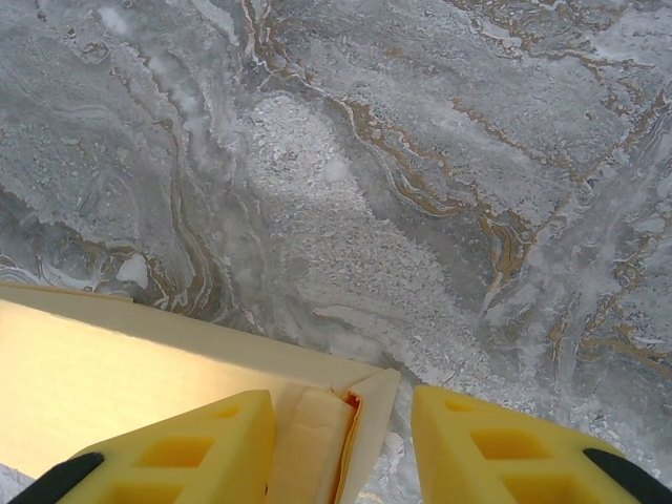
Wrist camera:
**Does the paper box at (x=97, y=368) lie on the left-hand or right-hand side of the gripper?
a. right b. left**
b

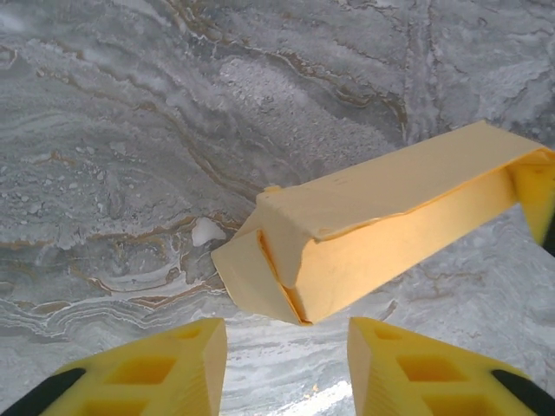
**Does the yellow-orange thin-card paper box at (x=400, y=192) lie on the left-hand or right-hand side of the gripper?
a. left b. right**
b

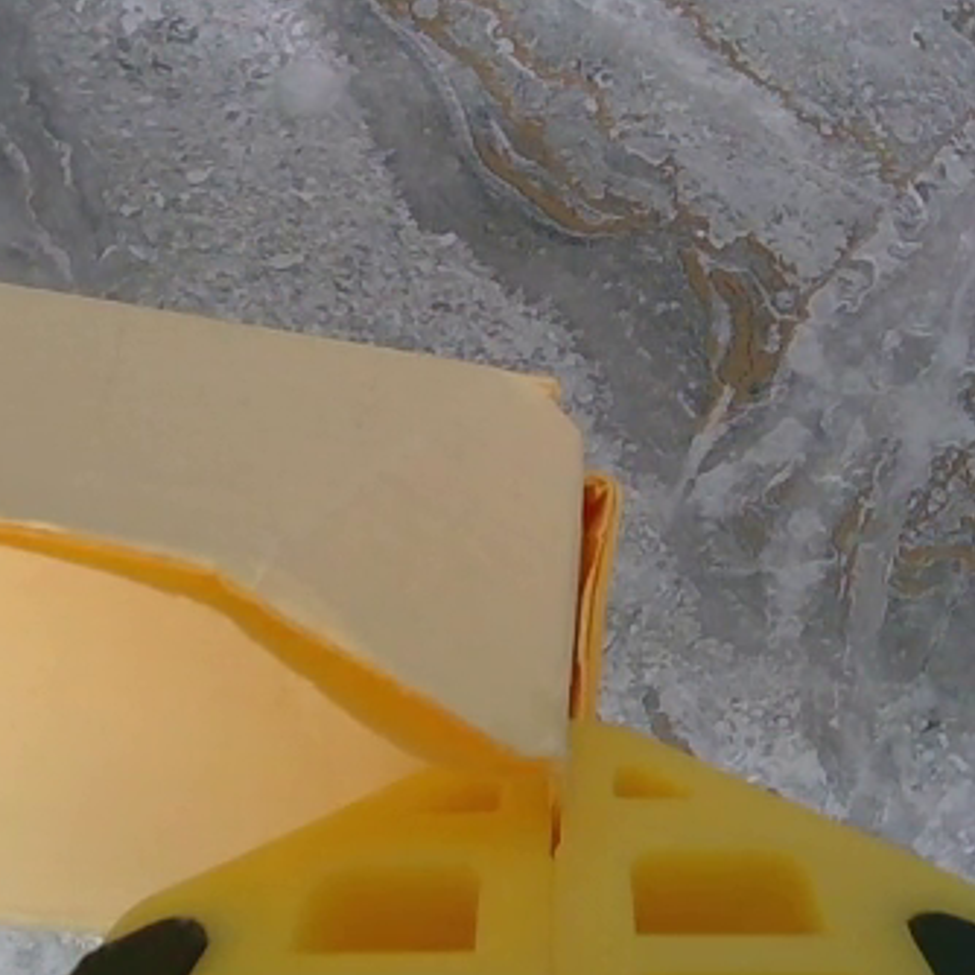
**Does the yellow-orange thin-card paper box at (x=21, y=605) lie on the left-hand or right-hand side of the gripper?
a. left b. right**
a

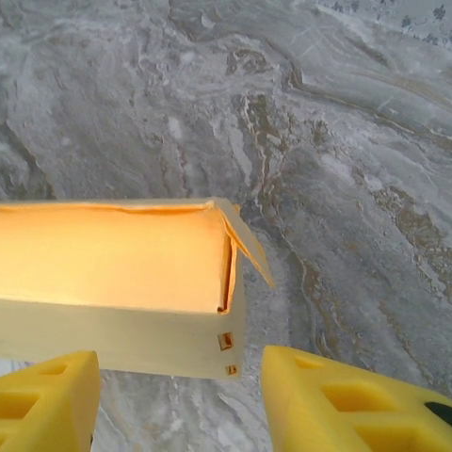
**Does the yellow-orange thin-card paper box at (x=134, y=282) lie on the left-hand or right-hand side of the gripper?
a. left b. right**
a

